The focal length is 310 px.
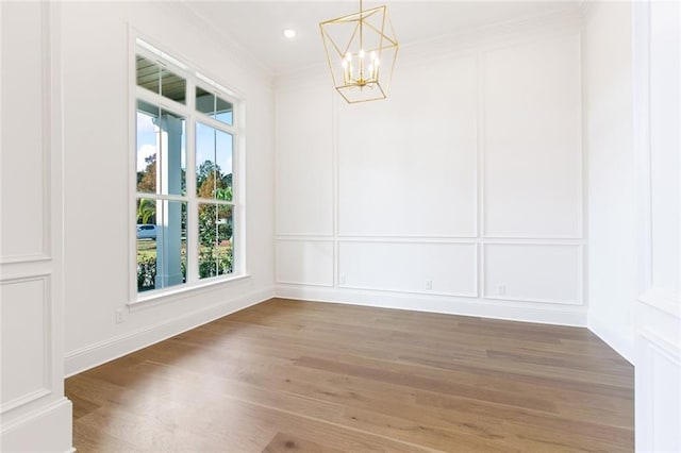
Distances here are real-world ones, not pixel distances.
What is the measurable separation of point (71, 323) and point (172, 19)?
2983 millimetres

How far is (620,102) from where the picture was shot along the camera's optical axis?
2646 mm

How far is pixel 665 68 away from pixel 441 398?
193 centimetres

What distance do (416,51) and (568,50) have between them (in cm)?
169

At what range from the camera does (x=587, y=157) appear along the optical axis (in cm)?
333

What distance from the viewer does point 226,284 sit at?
3.90m

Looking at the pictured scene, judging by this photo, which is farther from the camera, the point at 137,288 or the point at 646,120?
the point at 137,288

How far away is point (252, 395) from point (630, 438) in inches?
83.0

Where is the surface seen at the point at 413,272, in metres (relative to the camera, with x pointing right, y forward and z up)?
(0.97, 4.11, -0.61)

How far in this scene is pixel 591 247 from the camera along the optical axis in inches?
129

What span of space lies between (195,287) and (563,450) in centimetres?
335

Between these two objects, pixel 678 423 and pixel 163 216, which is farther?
pixel 163 216

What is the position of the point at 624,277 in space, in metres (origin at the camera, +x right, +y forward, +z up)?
(2.42, 2.64, -0.43)

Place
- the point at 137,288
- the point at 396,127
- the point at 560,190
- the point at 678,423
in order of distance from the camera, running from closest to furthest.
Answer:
1. the point at 678,423
2. the point at 137,288
3. the point at 560,190
4. the point at 396,127

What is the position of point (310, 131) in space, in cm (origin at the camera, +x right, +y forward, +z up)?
(-46, 466, 143)

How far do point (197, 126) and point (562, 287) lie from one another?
4.55 meters

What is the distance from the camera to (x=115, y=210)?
264cm

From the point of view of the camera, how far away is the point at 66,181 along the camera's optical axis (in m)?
2.30

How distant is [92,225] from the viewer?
2471mm

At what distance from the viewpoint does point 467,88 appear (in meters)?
3.85

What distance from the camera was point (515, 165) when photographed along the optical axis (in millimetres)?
3639

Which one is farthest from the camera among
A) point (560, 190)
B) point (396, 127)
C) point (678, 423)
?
point (396, 127)

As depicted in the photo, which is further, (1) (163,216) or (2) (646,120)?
(1) (163,216)
